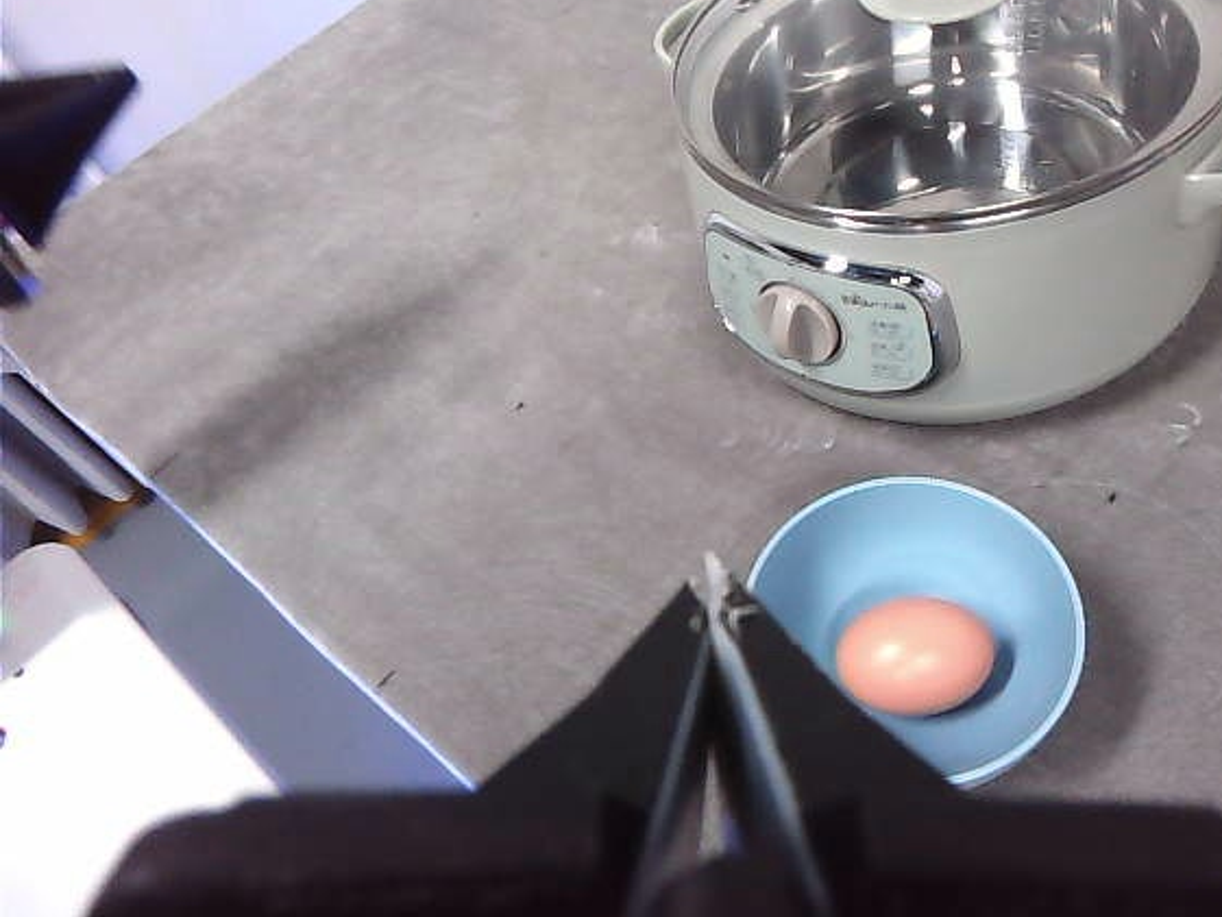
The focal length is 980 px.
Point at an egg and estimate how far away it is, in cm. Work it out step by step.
Position in the image: (918, 656)
Endpoints: (837, 656), (994, 656)
Apparent size = 994 − 837 = 157 px
Physical size ≈ 5.8 cm
Distance from the camera = focal length × physical size / apparent size = 980 × 5.8 / 157 = 36.2 cm
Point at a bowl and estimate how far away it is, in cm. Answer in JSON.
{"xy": [874, 543], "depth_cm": 40.2}
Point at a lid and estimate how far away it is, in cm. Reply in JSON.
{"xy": [950, 59], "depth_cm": 49.8}
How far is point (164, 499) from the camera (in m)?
0.549
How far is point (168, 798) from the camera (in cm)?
42.9
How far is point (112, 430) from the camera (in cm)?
59.2
